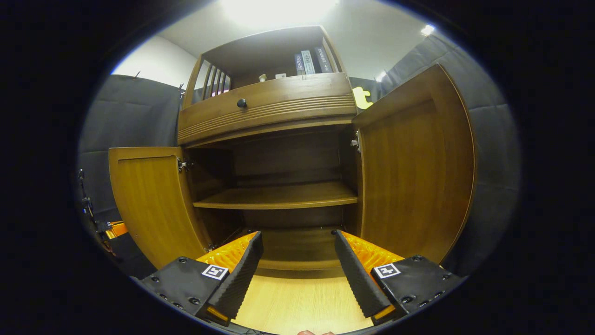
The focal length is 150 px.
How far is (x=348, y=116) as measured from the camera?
33.3cm

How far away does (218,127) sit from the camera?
0.37 metres

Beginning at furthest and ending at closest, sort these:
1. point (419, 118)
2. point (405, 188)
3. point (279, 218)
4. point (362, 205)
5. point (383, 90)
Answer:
point (383, 90), point (279, 218), point (362, 205), point (405, 188), point (419, 118)

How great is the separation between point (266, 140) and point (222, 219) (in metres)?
0.48

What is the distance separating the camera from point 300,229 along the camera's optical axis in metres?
0.78

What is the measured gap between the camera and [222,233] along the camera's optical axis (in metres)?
0.58

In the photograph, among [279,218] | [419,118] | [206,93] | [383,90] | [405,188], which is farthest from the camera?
[383,90]

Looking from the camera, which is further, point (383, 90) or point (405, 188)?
point (383, 90)

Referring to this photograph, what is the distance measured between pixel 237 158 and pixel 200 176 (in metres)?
0.25

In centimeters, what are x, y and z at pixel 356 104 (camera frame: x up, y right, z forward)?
(19.3, 14.7, 32.5)

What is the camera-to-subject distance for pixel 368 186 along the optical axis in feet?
1.02

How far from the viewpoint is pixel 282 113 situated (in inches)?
13.40

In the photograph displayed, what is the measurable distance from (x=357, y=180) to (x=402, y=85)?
0.30 meters

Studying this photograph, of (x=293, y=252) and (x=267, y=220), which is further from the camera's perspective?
(x=267, y=220)

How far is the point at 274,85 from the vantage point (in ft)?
1.09

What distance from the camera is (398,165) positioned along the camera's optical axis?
0.601 feet

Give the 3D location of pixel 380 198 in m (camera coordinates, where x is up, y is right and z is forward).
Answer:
(-0.061, 0.158, 0.254)

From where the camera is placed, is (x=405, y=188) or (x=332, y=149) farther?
(x=332, y=149)

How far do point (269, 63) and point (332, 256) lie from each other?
3.375ft

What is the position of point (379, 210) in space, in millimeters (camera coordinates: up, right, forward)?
(-87, 160, 257)

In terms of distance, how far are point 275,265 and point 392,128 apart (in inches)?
25.05

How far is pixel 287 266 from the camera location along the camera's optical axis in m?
0.48

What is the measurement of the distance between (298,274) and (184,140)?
72.0cm
